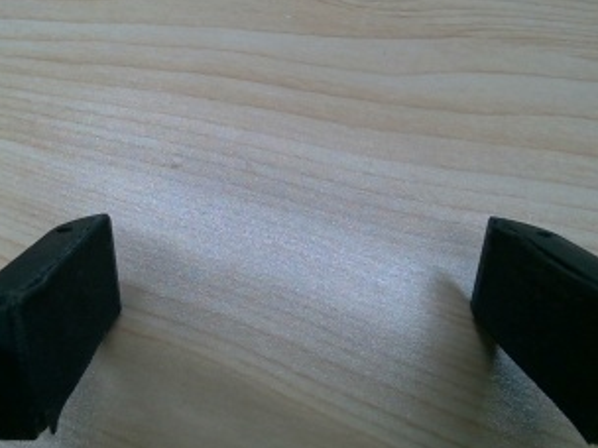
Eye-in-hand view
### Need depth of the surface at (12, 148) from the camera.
11.4 cm.

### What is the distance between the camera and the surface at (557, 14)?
15.7 cm.

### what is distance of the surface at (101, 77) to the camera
12.8 cm.

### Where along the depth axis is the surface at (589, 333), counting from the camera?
6.8 cm.

